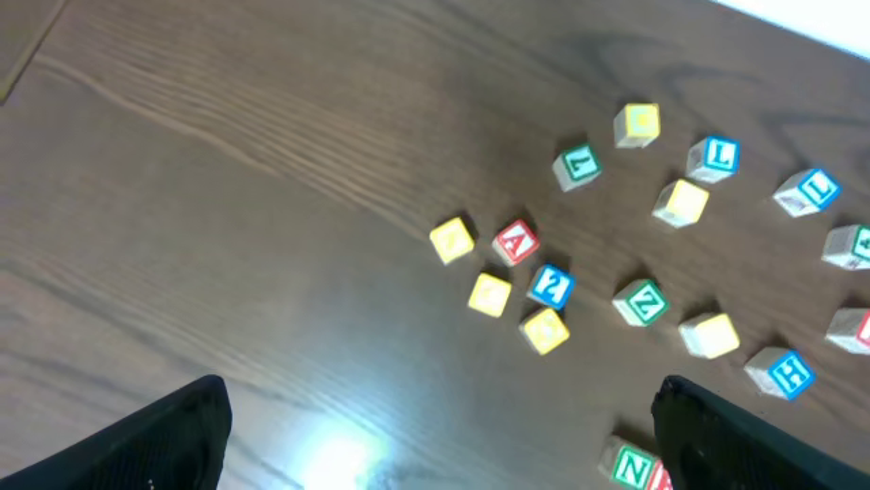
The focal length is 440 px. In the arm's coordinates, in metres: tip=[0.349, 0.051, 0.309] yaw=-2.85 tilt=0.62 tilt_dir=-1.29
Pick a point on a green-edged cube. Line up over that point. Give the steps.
Green-edged cube: pixel (642, 305)
Going straight down, the gripper lands at: (431, 339)
Offset right in the picture ≈ 0.183 m
Offset up in the picture ≈ 0.031 m
Picture right, in the arm's axes = (cos(yaw), sin(yaw)) = (cos(-2.85), sin(-2.85)) = (-0.958, -0.287)
Picture up, in the arm's axes = (-sin(yaw), cos(yaw)) = (0.287, -0.958)
Move = offset right · picture right + offset up · picture up = 0.183 · (-0.958, -0.287) + 0.031 · (0.287, -0.958) = (-0.166, -0.082) m
Target = tip + move = (0.349, 0.051) + (-0.166, -0.082) = (0.183, -0.031) m
Distance to move = √((-0.166)² + (-0.082)²) = 0.185 m
Lined up before moving (within 0.02 m)? 0.185 ≥ 0.02, so no
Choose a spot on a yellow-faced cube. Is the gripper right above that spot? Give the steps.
Yellow-faced cube: pixel (545, 331)
Going straight down, the gripper lands at: (431, 339)
Offset right in the picture ≈ 0.098 m
Offset up in the picture ≈ 0.008 m
Picture right, in the arm's axes = (cos(yaw), sin(yaw)) = (cos(-2.85), sin(-2.85)) = (-0.958, -0.287)
Picture up, in the arm's axes = (-sin(yaw), cos(yaw)) = (0.287, -0.958)
Move = offset right · picture right + offset up · picture up = 0.098 · (-0.958, -0.287) + 0.008 · (0.287, -0.958) = (-0.092, -0.036) m
Target = tip + move = (0.349, 0.051) + (-0.092, -0.036) = (0.257, 0.015) m
Distance to move = √((-0.092)² + (-0.036)²) = 0.099 m
Lined up (within 0.02 m)? 0.099 ≥ 0.02, so no
